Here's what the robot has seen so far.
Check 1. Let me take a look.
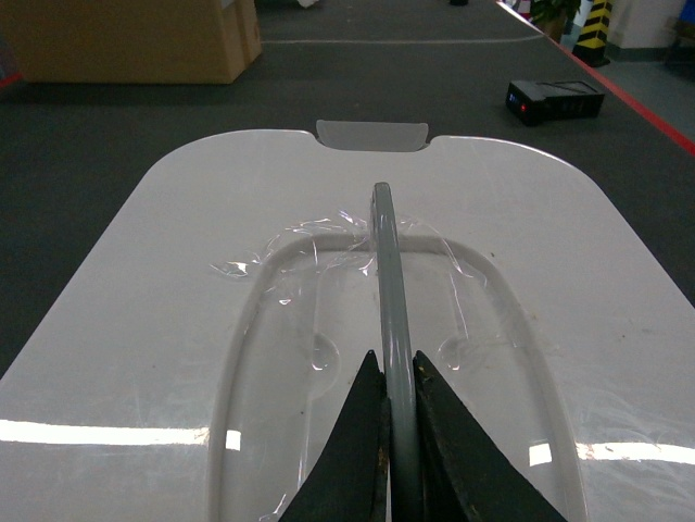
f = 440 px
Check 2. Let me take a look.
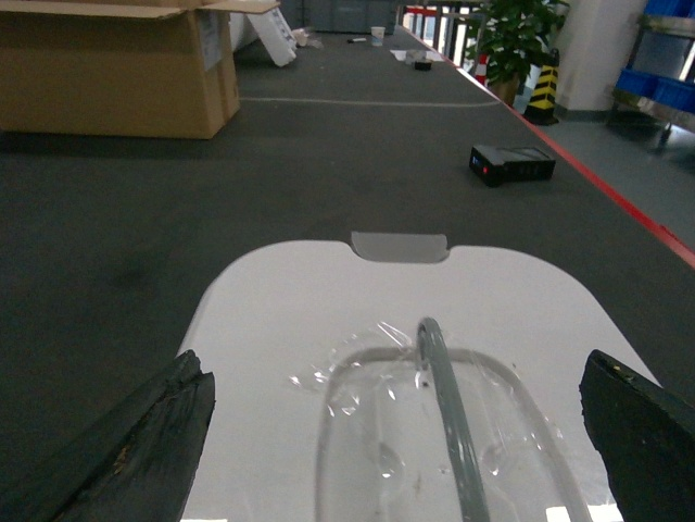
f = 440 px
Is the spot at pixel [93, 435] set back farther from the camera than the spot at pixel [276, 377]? No.
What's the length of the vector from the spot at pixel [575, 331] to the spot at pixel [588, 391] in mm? Around 158 mm.
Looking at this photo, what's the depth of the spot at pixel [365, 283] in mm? Around 263 mm.
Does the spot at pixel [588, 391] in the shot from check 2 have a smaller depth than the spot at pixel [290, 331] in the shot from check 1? Yes.
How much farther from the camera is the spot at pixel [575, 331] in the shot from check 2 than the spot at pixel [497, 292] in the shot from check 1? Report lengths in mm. 77 mm.
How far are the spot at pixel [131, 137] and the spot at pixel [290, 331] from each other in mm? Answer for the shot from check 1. Around 726 mm.
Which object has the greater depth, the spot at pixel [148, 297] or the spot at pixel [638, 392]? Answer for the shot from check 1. The spot at pixel [148, 297].
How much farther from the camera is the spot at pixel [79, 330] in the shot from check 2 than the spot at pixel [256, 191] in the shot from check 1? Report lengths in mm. 255 mm.
